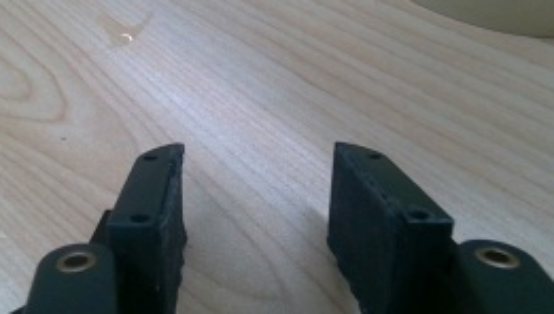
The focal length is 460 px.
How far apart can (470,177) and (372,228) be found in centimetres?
6.0

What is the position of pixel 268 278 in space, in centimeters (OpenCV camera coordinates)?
(-0.2, 2.8, 10.7)

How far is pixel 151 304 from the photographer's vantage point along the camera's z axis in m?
0.068

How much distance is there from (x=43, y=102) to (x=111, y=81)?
0.020m

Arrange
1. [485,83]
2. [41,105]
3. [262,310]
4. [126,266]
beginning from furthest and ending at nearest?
1. [485,83]
2. [41,105]
3. [262,310]
4. [126,266]

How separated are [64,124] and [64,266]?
0.231 ft

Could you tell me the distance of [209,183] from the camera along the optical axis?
0.117 meters

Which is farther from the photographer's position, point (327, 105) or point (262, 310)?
point (327, 105)

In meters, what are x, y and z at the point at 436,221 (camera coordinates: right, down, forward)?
(0.022, 0.009, 0.070)

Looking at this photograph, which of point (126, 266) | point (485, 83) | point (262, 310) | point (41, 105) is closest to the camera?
point (126, 266)

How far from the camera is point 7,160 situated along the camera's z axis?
114 millimetres

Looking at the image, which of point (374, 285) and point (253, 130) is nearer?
point (374, 285)

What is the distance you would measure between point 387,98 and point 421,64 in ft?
0.060

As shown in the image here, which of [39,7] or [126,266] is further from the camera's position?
[39,7]

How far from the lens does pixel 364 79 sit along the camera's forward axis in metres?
0.141

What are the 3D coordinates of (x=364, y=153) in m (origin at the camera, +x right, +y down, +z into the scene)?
(0.016, -0.001, 0.089)

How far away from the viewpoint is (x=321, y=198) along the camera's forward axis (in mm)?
119

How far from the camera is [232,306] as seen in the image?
102 mm

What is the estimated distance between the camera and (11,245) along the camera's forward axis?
103 mm

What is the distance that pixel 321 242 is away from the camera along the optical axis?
0.113 metres

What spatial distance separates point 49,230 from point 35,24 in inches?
2.87

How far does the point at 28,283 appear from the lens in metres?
0.099

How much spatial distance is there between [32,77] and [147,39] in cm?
3.6
